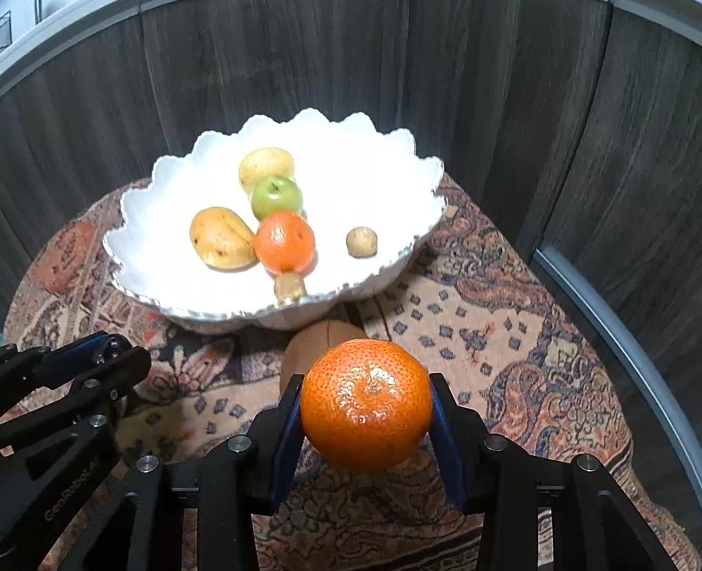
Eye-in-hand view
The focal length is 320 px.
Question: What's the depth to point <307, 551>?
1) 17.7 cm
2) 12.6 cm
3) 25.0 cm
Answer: 2)

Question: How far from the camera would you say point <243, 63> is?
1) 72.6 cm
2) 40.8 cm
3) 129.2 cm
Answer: 2)

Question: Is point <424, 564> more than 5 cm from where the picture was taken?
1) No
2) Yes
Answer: 2)

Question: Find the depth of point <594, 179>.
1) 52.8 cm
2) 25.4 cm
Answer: 2)

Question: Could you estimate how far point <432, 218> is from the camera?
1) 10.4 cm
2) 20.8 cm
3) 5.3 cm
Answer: 2)

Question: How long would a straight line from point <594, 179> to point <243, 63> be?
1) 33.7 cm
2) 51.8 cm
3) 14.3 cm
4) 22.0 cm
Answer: 2)

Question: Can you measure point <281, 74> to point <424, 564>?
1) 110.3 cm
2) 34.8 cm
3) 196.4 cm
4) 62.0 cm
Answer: 4)

